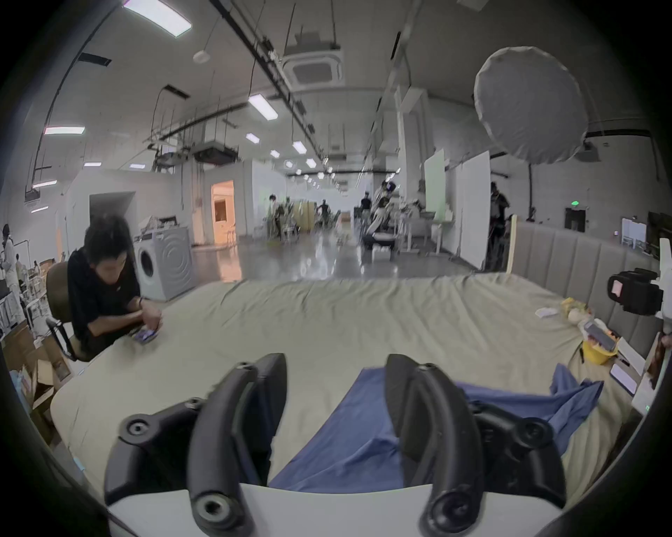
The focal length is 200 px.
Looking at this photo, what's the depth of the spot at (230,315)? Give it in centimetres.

~68.3 centimetres

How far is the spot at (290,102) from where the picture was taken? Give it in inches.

~151.7 inches

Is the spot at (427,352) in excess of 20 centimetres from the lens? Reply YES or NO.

YES

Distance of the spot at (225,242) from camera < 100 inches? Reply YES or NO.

NO

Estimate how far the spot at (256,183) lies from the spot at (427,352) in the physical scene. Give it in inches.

~289.9 inches

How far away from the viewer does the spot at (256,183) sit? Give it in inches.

~248.3 inches

